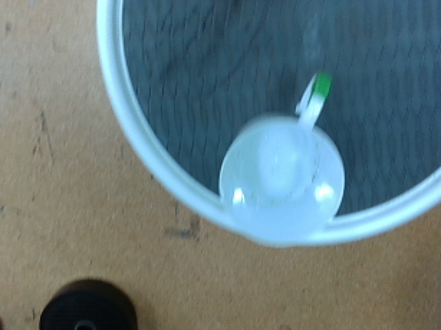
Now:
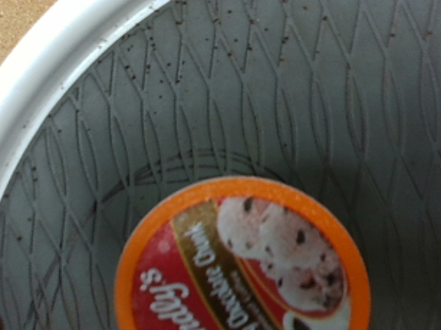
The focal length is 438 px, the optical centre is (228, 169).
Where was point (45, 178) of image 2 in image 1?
out of view
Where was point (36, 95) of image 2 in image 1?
out of view
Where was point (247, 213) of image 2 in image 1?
out of view
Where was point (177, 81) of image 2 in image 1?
out of view
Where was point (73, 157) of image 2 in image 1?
out of view
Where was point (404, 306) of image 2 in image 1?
out of view
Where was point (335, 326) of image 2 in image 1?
out of view
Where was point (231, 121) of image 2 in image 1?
out of view
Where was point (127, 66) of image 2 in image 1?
out of view
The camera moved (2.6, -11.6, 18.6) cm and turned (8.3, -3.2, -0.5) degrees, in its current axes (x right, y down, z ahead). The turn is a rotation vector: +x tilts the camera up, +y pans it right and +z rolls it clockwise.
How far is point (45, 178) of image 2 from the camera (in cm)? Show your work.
Match in image 1: out of view, so can't triangulate
Depth by eye ≈ 13.6 cm
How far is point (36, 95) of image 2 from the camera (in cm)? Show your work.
Match in image 1: out of view, so can't triangulate
Depth by eye ≈ 12.9 cm
